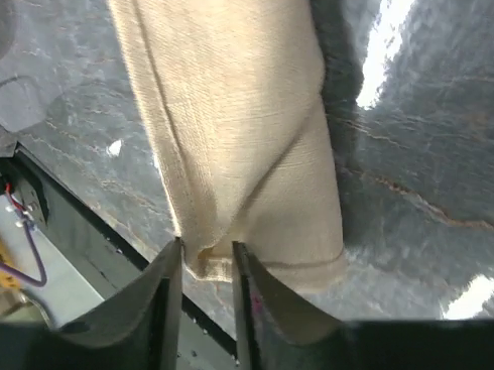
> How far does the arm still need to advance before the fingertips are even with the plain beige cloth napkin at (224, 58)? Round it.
3 centimeters
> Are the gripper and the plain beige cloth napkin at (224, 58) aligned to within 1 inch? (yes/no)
no
